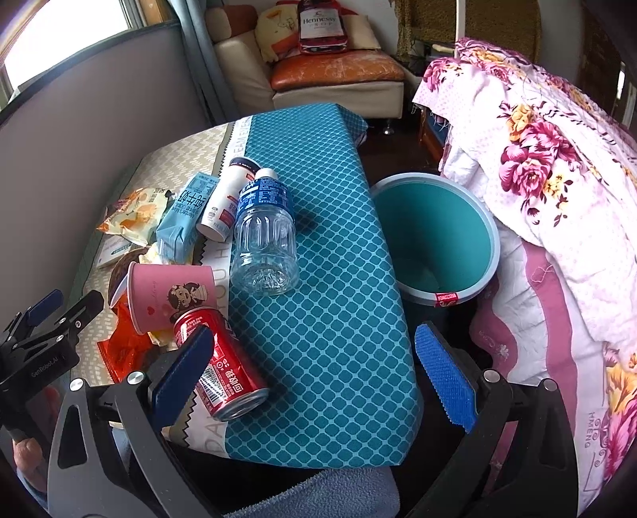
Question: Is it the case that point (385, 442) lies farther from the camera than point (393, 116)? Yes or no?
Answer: no

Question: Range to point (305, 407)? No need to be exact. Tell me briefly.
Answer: In this image, the depth of point (305, 407) is roughly 0.19 meters.

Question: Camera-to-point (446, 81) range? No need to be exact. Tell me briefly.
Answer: From the viewpoint of this photo, point (446, 81) is 0.46 meters away.

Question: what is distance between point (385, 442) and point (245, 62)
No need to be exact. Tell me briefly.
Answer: Point (385, 442) and point (245, 62) sit about 1.25 meters from each other.

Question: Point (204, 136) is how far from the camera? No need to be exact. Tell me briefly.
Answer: The depth of point (204, 136) is 0.48 meters.

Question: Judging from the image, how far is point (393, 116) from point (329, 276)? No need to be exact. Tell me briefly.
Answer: The actual distance between point (393, 116) and point (329, 276) is close to 1.16 meters.

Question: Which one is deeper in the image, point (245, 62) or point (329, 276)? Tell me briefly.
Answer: Of point (329, 276) and point (245, 62), the one farther from the camera is point (245, 62).

